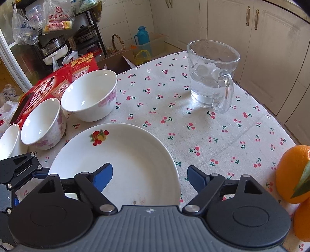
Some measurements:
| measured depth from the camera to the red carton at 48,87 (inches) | 17.3 |
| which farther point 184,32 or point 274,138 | point 184,32 |
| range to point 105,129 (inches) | 7.9 |
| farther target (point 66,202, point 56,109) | point 56,109 |
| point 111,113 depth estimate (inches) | 10.1 |
